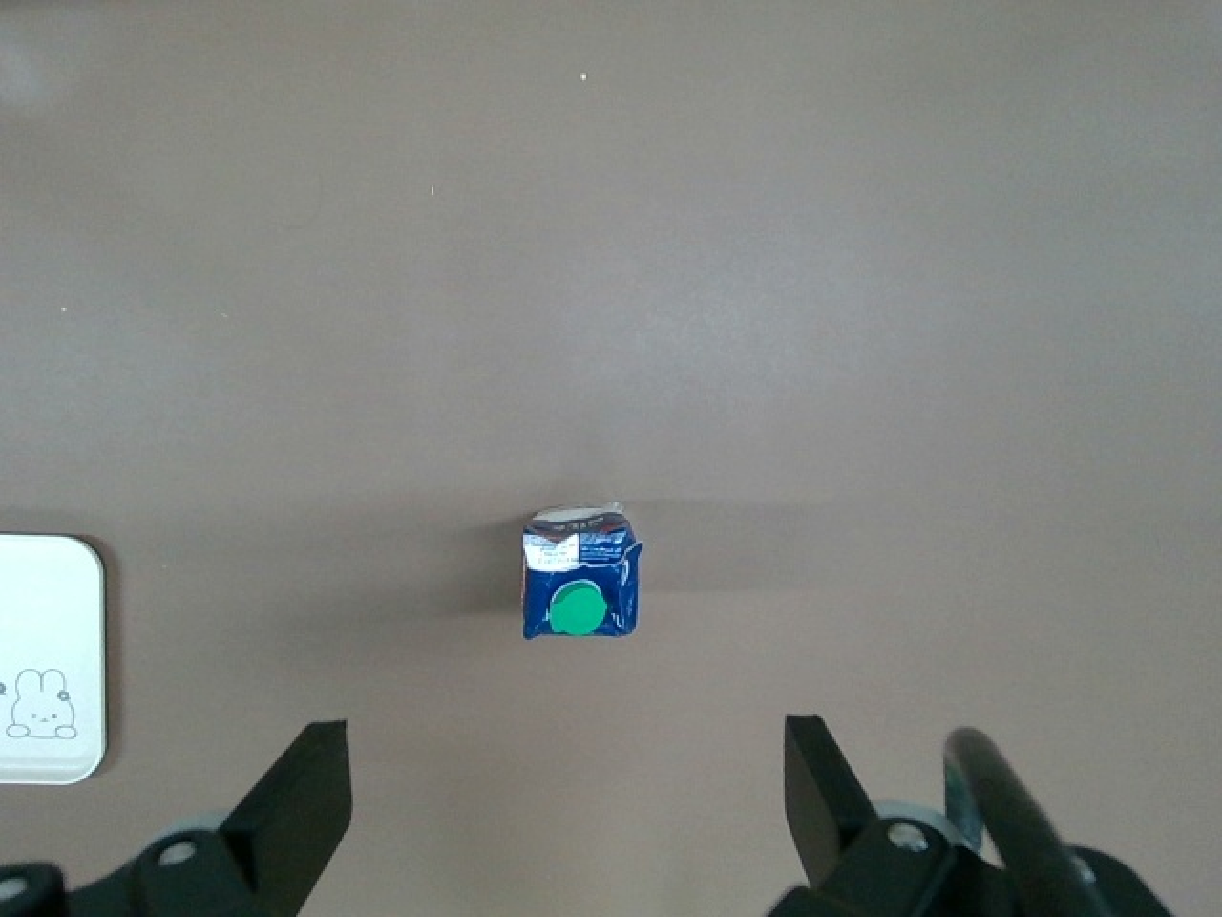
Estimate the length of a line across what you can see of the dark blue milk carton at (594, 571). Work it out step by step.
Physical size ≈ 7.1 cm
Edges: (524, 571), (636, 571)
Size in pixels = 636 - 524 = 112 px
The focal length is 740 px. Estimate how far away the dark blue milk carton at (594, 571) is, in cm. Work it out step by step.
Depth = focal length × physical size / size in pixels = 740 × 7.1 / 112 = 46.9 cm
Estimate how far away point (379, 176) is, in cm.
60.7
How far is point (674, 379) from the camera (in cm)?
62.7
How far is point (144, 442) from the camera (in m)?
0.627
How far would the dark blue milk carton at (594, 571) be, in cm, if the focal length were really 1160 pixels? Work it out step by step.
Depth = focal length × physical size / size in pixels = 1160 × 7.1 / 112 = 73.5 cm
